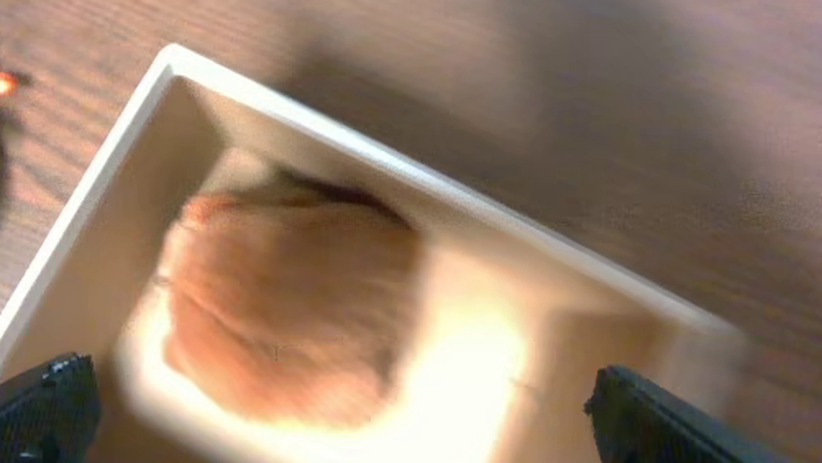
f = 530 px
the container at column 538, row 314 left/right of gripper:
right
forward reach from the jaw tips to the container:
137 mm
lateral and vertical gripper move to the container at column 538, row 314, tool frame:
94 mm right, 80 mm down
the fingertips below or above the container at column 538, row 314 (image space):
below
